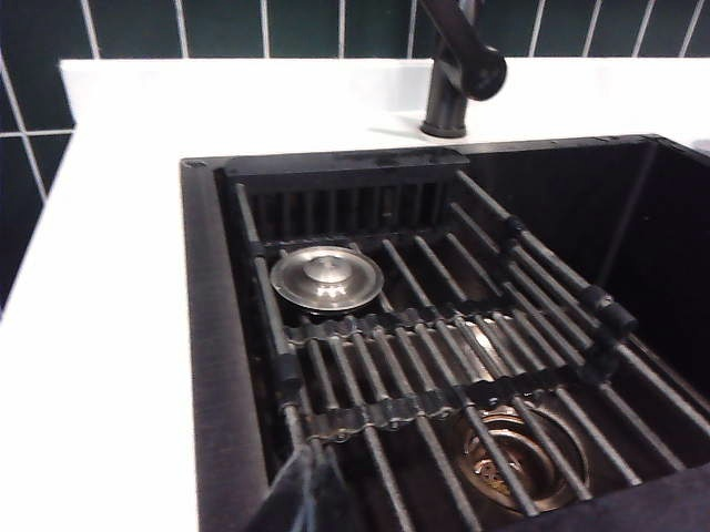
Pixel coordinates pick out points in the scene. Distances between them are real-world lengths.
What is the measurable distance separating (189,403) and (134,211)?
7.35 inches

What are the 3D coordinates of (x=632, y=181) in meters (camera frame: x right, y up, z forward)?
(0.288, 0.093, 0.544)

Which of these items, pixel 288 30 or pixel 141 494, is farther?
pixel 288 30

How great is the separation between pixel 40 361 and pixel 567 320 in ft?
0.965

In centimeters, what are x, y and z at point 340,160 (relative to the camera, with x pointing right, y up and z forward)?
(-2.1, 9.2, 42.9)

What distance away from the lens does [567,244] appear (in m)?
0.565

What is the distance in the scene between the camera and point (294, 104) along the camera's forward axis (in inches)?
21.01

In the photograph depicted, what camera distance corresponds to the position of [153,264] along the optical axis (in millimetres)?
294

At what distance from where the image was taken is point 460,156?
1.491 ft

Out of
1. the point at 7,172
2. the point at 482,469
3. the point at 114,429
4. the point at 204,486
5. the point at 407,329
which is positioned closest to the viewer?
the point at 204,486

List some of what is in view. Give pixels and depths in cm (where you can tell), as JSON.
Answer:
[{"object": "sink", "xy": [222, 366], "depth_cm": 22.3}, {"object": "steel stopper", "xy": [326, 277], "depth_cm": 37.6}, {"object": "ribbed rack", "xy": [444, 331], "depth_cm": 35.9}, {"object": "white table", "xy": [100, 331], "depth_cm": 24.4}, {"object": "drain", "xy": [511, 463]}, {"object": "faucet", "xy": [453, 82], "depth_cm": 45.7}]

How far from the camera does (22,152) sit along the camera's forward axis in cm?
48.4

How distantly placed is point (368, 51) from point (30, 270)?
39.3 cm

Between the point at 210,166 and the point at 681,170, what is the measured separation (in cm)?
45.1

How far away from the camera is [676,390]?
51.2 centimetres

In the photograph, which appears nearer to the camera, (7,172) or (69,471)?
(69,471)

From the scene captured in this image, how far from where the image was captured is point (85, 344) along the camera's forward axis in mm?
236

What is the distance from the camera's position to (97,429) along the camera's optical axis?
0.648 feet
